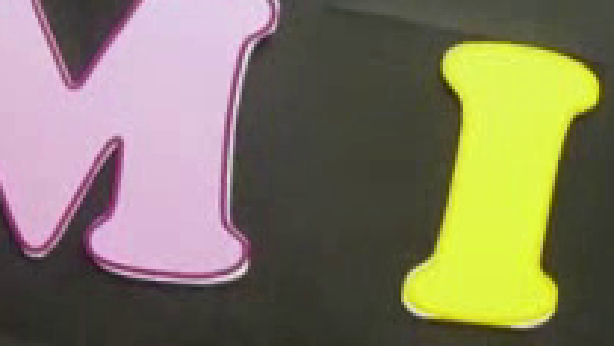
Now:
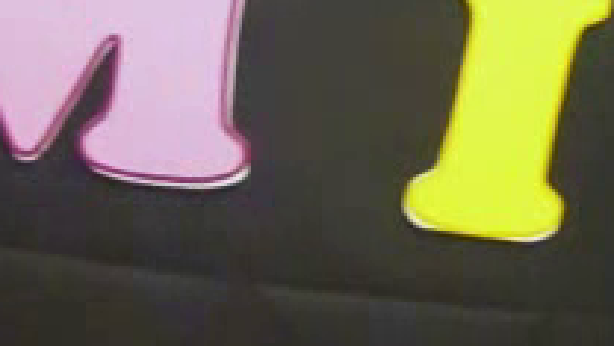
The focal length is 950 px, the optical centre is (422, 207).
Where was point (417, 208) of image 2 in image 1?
[415, 297]
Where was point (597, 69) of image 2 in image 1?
[588, 156]
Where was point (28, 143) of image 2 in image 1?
[37, 241]
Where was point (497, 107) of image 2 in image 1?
[490, 197]
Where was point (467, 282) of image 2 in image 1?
out of view
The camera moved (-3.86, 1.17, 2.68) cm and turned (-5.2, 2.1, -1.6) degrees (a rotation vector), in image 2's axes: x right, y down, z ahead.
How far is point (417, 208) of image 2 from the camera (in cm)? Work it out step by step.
Same point in image 1: (415, 297)
Lens distortion: too large to triangulate
Estimated depth ≈ 91.7 cm
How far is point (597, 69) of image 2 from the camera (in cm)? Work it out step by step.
Same point in image 1: (588, 156)
Lens distortion: too large to triangulate
Estimated depth ≈ 94.4 cm
